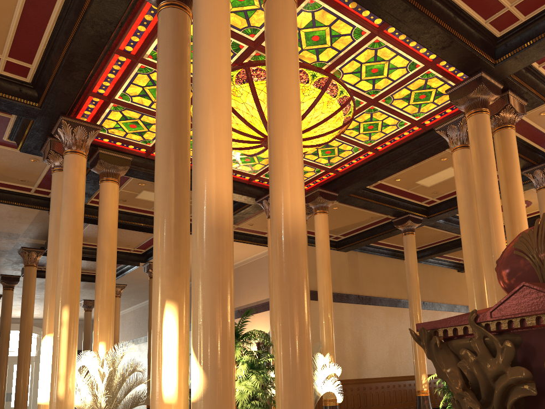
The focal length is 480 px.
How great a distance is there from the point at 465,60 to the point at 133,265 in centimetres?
1393

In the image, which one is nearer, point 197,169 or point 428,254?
point 197,169

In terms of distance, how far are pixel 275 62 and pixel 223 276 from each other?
2.41 m

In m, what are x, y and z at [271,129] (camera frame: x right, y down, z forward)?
(-0.01, -0.73, 4.97)

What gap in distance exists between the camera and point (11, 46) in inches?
296

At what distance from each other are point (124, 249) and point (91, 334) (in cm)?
1922

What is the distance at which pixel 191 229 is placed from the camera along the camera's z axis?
1473 cm

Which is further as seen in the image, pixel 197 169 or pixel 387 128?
pixel 387 128

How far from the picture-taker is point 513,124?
8.14 metres

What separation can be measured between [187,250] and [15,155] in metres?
7.34

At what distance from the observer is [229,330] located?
378 centimetres

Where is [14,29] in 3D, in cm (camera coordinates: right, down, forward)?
(-344, -227, 719)

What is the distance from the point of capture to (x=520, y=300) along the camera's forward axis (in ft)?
2.33

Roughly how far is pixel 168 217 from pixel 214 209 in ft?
2.84

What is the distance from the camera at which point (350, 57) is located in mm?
7750

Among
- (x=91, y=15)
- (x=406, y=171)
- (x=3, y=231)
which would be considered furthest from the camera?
(x=3, y=231)

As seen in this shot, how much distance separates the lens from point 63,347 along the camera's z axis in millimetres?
7430

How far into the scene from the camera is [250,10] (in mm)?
6870

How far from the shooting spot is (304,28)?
7.18 metres

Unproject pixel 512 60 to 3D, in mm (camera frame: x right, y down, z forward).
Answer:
(3590, -2153, 7371)

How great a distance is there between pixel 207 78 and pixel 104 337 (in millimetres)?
5890

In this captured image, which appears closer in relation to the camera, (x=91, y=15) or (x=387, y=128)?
(x=91, y=15)

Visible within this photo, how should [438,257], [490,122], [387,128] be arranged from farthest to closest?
[438,257] > [387,128] > [490,122]
